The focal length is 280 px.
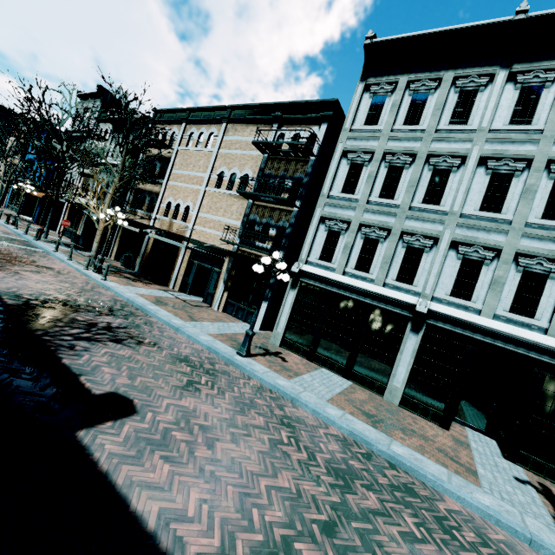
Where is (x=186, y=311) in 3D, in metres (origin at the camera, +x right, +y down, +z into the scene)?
(-4.23, 1.60, 12.95)

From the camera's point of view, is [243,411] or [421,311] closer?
[243,411]

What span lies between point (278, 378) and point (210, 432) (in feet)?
11.7

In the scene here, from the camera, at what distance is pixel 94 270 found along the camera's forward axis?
1462 cm

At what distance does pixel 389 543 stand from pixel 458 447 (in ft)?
17.5

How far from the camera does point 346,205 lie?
454 inches

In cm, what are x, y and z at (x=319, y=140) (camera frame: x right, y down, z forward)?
(206, -669, 1360)

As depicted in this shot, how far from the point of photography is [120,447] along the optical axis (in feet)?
13.3

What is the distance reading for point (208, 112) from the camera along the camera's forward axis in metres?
18.5

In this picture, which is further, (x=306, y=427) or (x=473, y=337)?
(x=473, y=337)

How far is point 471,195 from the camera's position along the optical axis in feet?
31.3

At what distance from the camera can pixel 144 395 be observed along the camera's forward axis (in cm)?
556

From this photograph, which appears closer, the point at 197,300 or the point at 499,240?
the point at 499,240

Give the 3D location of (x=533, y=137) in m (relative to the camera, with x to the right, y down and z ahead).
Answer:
(8.09, -4.42, 8.77)

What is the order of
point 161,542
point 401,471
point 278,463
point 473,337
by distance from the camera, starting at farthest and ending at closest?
point 473,337
point 401,471
point 278,463
point 161,542

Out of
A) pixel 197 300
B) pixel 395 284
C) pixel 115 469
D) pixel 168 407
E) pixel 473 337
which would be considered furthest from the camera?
pixel 197 300

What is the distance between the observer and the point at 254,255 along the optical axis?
14852 mm

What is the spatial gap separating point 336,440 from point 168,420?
12.1ft

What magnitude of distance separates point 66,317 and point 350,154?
1188cm

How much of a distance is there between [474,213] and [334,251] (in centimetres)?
496

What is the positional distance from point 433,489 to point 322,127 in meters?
14.4

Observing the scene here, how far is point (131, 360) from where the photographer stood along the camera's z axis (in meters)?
6.80

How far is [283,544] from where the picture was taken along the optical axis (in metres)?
3.43
